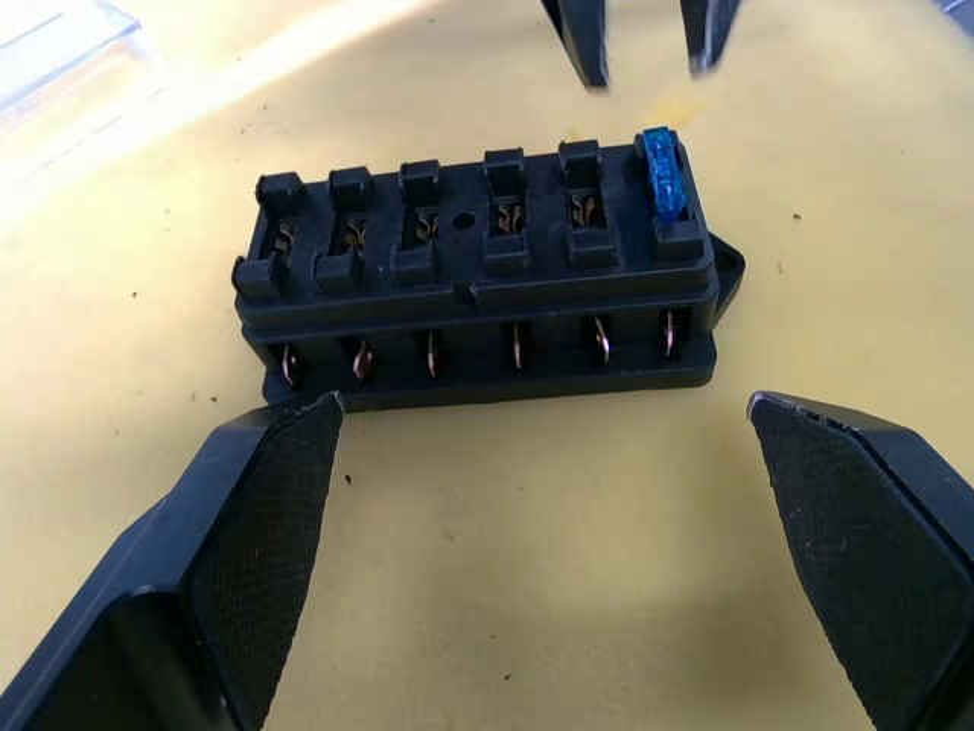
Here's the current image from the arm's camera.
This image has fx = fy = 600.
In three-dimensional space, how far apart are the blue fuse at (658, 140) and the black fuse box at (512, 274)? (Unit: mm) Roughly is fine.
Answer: 38
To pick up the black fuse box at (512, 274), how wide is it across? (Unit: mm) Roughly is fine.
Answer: 51
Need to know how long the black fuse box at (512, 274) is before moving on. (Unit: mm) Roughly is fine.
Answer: 103
